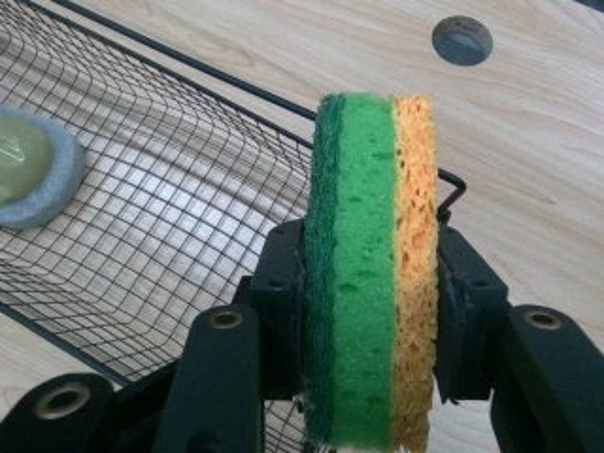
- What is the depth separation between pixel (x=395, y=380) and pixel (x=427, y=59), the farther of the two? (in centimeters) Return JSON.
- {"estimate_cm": 24.2}
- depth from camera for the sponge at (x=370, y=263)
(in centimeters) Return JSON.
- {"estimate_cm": 7.8}
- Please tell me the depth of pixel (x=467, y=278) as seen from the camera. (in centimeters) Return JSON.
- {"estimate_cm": 7.4}
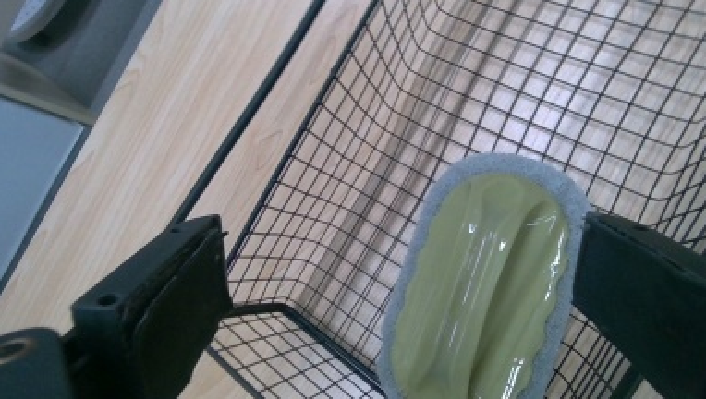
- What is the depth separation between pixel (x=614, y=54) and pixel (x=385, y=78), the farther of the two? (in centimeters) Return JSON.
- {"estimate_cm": 5.0}
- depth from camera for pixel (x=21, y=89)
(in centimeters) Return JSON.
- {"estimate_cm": 115.9}
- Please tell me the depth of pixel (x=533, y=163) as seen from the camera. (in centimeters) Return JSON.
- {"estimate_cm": 18.7}
